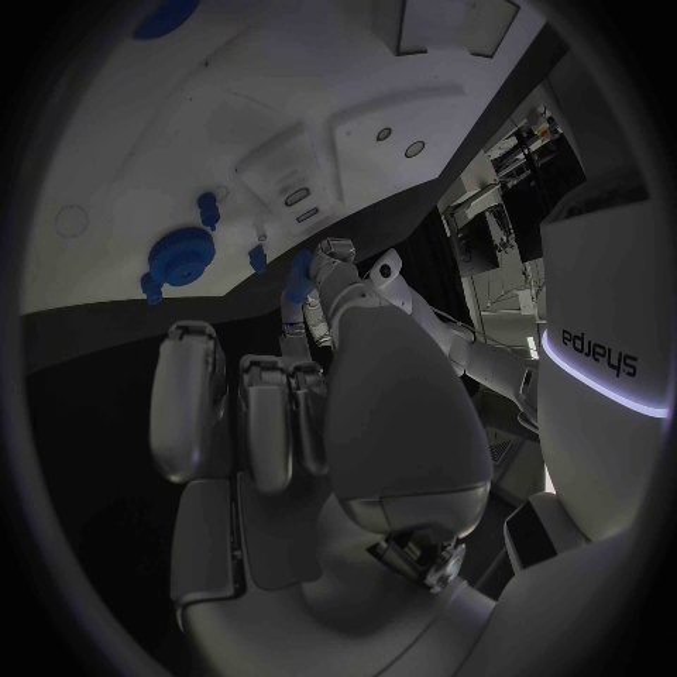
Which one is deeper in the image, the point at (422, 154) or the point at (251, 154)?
I think the point at (422, 154).
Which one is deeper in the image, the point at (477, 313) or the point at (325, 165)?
I think the point at (477, 313).
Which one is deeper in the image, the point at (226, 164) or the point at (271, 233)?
I think the point at (271, 233).
